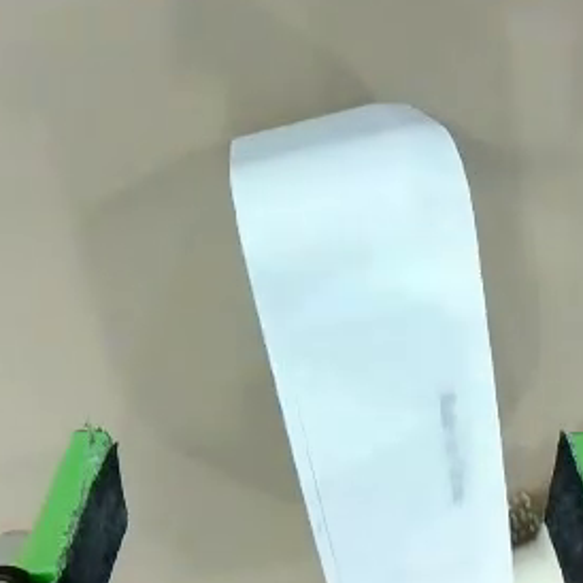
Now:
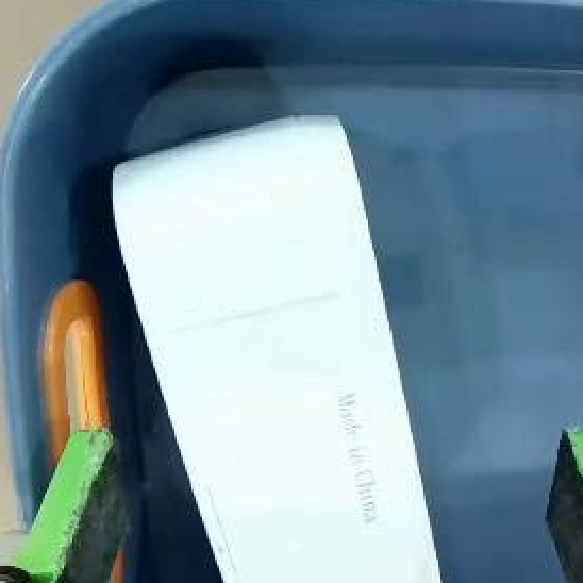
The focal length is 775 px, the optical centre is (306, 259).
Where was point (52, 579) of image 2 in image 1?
on the gripper
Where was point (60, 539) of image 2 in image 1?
on the gripper
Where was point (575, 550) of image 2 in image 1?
on the gripper
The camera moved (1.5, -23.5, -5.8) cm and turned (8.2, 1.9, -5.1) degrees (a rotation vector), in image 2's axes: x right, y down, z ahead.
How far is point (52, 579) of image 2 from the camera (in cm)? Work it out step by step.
Same point in image 1: it moves with the camera, so can't triangulate
Estimated depth ~ 9.5 cm
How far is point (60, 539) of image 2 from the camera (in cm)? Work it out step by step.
Same point in image 1: it moves with the camera, so can't triangulate
Estimated depth ~ 10.3 cm
